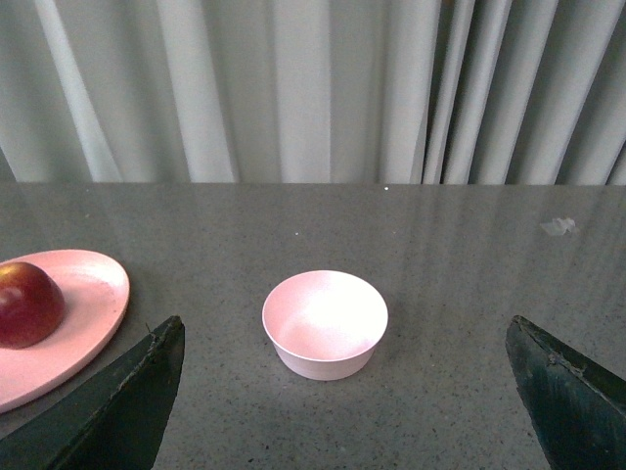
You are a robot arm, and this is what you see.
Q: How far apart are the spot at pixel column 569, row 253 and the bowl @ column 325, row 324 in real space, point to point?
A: 36.6 centimeters
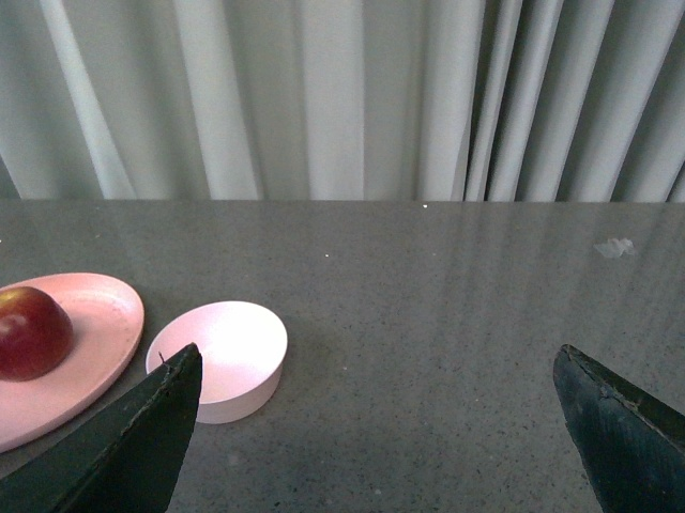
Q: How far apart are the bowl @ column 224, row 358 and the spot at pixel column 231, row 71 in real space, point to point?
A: 42.3 centimeters
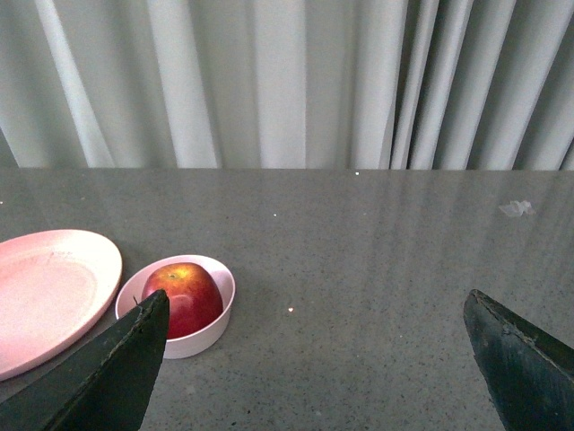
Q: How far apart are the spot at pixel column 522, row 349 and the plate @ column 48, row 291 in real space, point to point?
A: 49.5 centimeters
